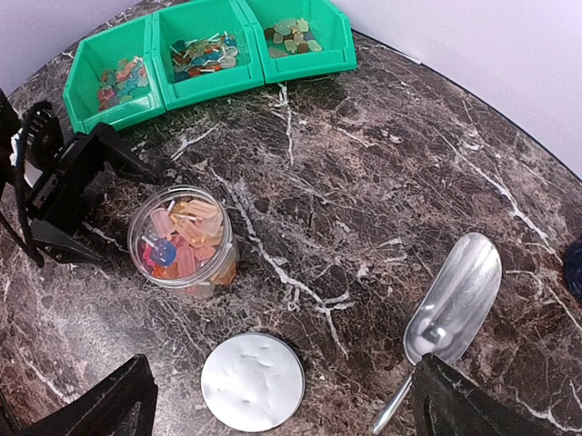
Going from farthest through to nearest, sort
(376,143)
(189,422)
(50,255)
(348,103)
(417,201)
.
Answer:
(348,103)
(376,143)
(417,201)
(50,255)
(189,422)

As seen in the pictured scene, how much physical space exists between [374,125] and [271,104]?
0.415 feet

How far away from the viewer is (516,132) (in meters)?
0.35

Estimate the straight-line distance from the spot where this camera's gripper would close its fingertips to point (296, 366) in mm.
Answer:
148

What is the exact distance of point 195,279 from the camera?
8.88 inches

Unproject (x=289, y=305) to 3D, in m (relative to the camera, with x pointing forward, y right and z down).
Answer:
(0.261, 0.006, 0.075)

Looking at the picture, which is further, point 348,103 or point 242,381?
point 348,103

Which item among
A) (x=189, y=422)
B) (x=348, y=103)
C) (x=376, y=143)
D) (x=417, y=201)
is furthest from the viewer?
(x=348, y=103)

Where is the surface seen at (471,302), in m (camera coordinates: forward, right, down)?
(0.198, 0.141, 0.063)

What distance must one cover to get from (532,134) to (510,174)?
13.0cm

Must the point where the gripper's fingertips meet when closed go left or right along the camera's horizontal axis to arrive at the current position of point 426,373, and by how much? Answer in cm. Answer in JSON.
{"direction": "right", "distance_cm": 4.6}

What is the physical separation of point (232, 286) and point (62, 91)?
463mm

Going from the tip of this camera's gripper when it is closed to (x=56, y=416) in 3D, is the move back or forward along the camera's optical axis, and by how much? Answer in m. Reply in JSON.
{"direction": "back", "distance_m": 0.042}

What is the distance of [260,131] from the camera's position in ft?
1.14

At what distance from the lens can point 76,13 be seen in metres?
0.49

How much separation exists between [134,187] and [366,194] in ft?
0.82

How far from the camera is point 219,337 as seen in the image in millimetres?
250

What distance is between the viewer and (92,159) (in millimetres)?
274

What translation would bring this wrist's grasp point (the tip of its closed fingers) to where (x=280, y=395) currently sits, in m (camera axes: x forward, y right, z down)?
(0.123, -0.002, 0.086)

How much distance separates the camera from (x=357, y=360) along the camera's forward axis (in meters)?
0.24

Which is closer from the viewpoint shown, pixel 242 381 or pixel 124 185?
pixel 242 381

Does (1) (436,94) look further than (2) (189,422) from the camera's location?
Yes

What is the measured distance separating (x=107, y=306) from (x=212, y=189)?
0.523 ft

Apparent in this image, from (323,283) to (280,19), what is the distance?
41.1 cm

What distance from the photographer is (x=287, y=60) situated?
13.38 inches

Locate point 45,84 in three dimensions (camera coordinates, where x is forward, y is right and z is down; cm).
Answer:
(43.6, -44.9, -25.6)

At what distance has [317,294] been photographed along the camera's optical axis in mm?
264
